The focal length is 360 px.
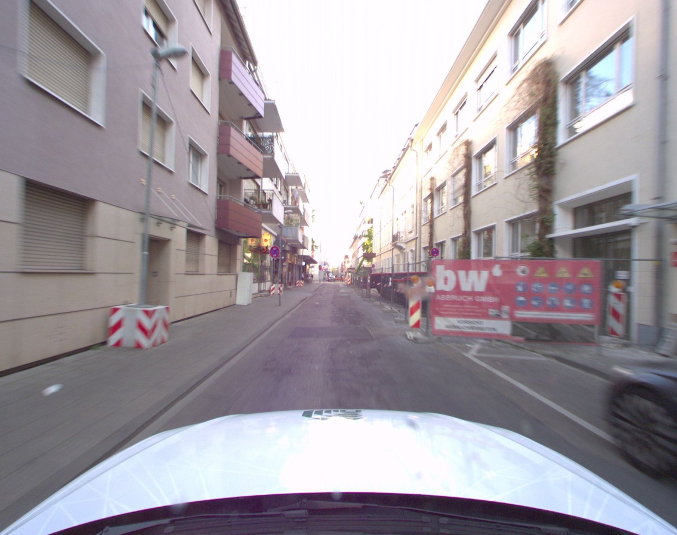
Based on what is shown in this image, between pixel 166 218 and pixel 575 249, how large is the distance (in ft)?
40.6

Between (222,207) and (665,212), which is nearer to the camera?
(665,212)

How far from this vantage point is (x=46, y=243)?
582cm

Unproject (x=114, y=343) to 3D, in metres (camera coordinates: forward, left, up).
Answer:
(6.95, 4.40, -1.46)

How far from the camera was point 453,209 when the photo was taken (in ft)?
73.2

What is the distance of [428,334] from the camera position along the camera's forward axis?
8933mm

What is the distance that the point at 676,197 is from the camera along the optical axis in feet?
25.4

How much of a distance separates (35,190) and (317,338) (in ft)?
21.2

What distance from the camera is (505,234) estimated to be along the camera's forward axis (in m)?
15.5

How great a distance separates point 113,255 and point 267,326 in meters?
5.06

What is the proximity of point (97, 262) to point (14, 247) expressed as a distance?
5.86ft

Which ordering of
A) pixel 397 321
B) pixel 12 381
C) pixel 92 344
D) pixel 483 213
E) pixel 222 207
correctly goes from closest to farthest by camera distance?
pixel 12 381 → pixel 92 344 → pixel 397 321 → pixel 222 207 → pixel 483 213

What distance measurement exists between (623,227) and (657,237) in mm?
1148

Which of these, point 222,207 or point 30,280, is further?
point 222,207

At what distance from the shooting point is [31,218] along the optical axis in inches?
216

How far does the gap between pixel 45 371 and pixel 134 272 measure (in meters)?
2.91

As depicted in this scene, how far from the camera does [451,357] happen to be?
7166 mm

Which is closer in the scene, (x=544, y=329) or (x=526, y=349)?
(x=544, y=329)

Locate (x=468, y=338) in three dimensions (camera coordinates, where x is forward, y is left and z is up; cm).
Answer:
(851, -301, -164)

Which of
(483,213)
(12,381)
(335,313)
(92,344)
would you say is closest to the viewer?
(12,381)

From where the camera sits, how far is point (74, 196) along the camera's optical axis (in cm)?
611

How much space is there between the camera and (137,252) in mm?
8059

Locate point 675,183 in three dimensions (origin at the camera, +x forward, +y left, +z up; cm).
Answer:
(780, -699, 173)
